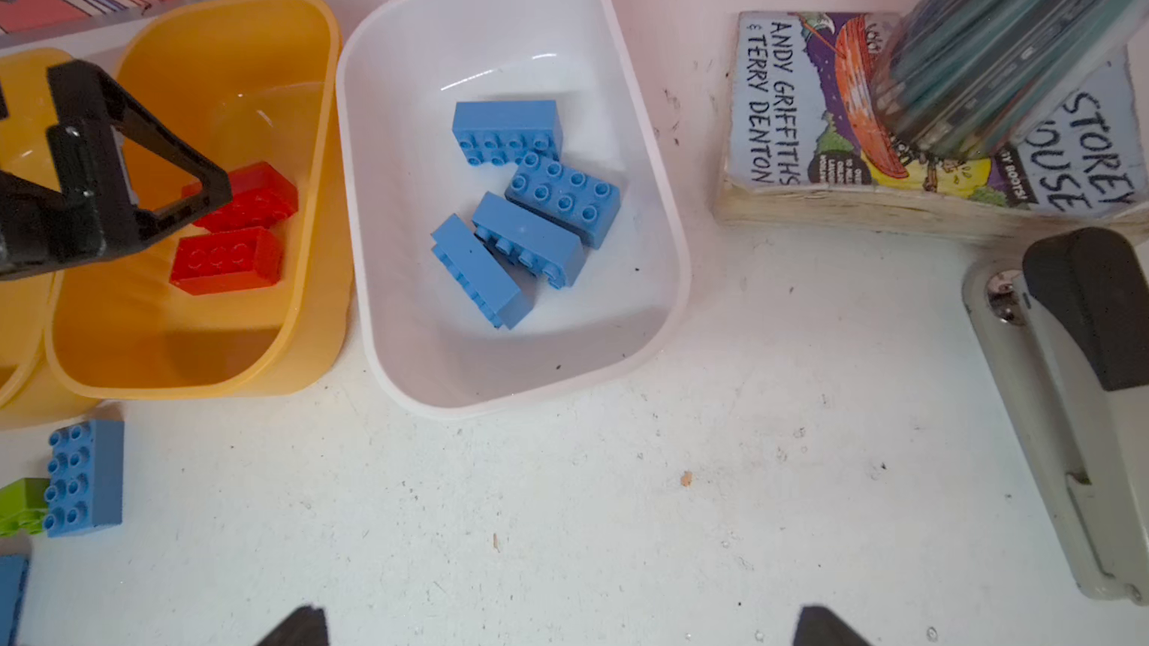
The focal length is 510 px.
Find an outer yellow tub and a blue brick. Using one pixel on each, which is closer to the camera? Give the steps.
Outer yellow tub: pixel (229, 65), depth ≈ 36.6 cm
Blue brick: pixel (465, 257), depth ≈ 28.8 cm
Comparison: 28.8 < 36.6
Closer: blue brick
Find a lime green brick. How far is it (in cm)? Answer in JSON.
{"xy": [14, 510], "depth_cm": 30.4}
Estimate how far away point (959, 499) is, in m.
0.25
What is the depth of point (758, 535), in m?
0.26
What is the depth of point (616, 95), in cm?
29.9
